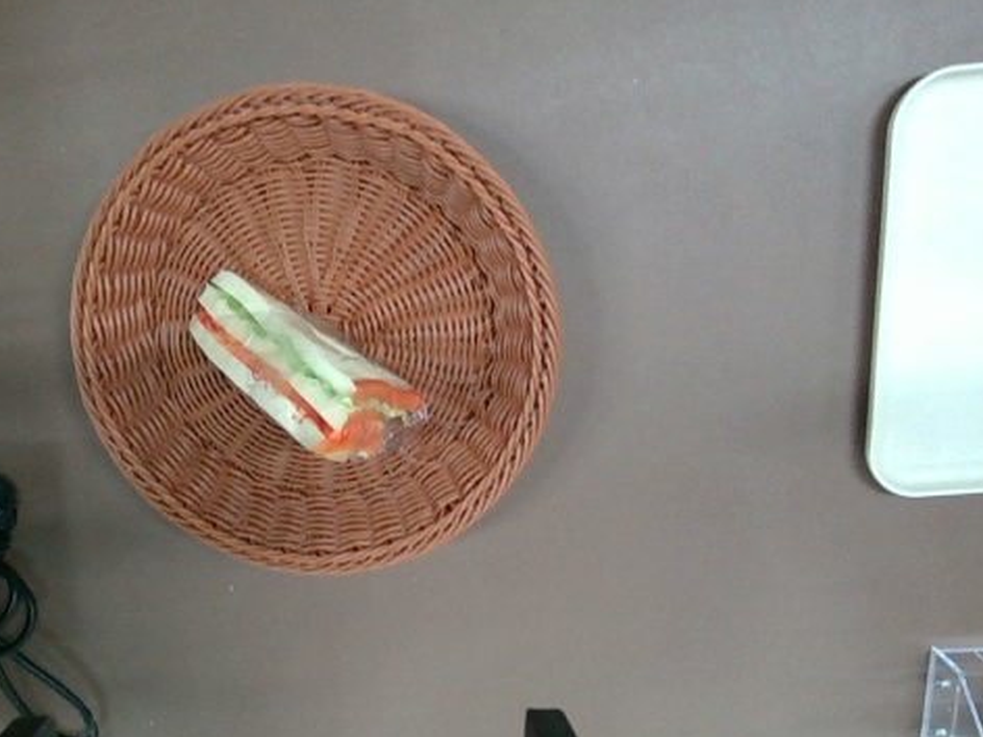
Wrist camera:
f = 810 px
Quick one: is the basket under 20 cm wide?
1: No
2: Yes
1
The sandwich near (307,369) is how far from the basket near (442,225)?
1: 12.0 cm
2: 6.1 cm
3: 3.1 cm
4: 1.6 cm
1
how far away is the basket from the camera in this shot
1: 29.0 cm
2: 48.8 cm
2
